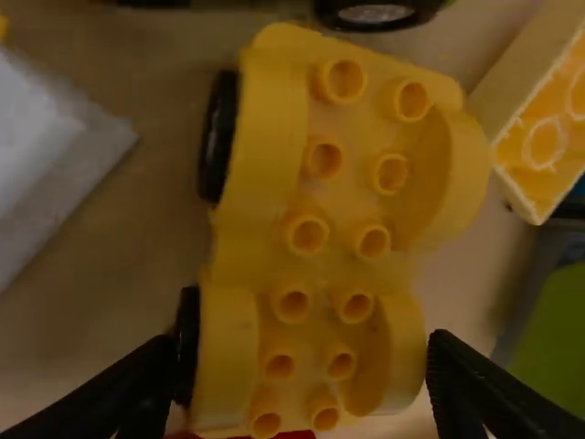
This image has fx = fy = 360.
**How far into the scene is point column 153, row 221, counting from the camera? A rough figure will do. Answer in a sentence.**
It's about 9 centimetres away.

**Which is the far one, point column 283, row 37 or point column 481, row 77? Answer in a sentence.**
Point column 481, row 77 lies farther out.

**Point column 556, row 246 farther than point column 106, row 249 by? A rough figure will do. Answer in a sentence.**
It's 4 centimetres deeper.

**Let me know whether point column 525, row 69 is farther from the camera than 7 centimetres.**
Yes

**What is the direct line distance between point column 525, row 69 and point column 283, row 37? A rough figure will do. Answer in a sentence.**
It's about 7 centimetres.

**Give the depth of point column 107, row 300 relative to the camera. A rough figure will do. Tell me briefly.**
Approximately 9 centimetres.

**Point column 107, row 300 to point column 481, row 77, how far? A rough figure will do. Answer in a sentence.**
It's about 12 centimetres.

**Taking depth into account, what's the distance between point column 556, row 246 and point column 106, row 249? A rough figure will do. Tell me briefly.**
14 centimetres

